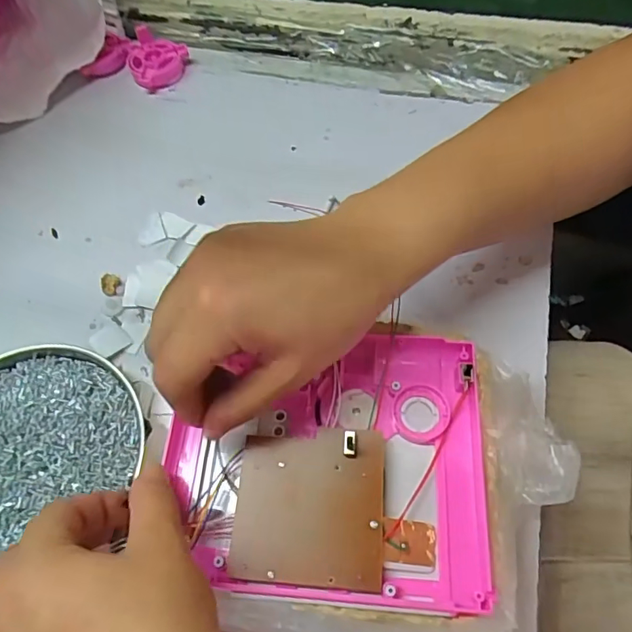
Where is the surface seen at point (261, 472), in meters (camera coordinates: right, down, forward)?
(-0.028, 0.081, 0.259)

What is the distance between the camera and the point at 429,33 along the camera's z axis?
1.498 feet

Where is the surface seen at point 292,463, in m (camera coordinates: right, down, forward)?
(-0.012, 0.077, 0.260)

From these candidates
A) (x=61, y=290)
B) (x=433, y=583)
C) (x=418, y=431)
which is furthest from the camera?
(x=61, y=290)

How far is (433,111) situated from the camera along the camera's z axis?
1.431 feet

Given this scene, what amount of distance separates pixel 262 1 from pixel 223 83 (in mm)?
98

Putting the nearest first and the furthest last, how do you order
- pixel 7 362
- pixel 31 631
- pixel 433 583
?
1. pixel 31 631
2. pixel 433 583
3. pixel 7 362

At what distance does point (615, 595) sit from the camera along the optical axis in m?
0.32

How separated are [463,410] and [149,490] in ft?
0.54

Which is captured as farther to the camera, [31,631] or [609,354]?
[609,354]

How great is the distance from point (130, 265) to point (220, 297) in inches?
7.78

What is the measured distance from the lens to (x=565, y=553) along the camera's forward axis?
0.34 m

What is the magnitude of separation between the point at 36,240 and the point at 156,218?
9.2 centimetres

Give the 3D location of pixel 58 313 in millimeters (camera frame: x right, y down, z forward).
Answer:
(-184, -2, 357)

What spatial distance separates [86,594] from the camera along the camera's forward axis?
16.9cm

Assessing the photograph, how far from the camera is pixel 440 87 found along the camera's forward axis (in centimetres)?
43.6

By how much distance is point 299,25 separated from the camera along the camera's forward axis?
471mm

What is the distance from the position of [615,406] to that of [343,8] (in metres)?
0.42

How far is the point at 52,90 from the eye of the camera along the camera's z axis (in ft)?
1.46

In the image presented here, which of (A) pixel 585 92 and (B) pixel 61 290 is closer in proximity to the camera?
(A) pixel 585 92

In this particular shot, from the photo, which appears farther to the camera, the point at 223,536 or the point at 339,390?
the point at 339,390

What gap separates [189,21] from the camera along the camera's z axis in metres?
0.49

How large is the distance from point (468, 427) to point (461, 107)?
295 millimetres
